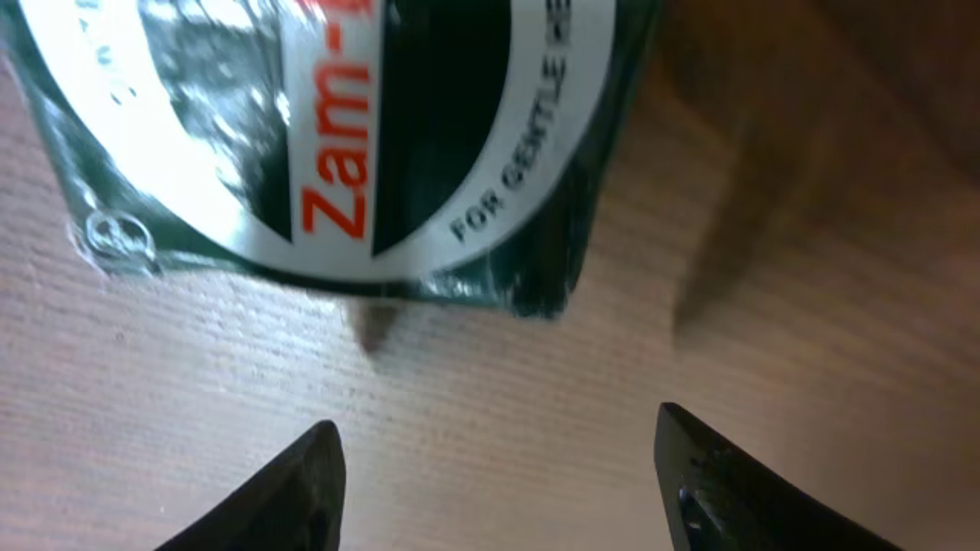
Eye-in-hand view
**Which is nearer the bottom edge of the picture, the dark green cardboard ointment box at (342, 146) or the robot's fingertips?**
the robot's fingertips

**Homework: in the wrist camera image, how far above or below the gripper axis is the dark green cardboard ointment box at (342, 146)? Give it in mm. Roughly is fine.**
up 62

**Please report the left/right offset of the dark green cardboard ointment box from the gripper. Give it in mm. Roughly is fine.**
left 15

